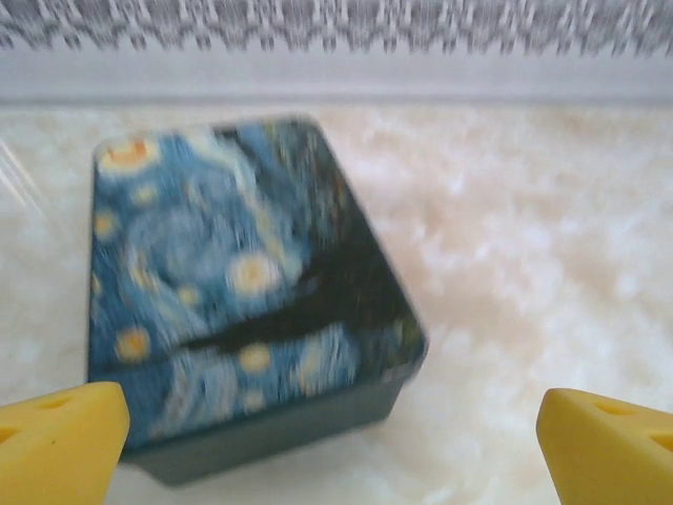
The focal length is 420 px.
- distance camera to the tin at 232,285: 7.0 inches.
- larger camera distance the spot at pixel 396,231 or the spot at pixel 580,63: The spot at pixel 580,63.
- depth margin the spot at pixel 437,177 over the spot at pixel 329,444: 5.3 inches.
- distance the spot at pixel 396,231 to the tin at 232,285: 6.2 inches.
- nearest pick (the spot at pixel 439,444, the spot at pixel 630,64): The spot at pixel 439,444.
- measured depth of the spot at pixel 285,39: 15.5 inches.
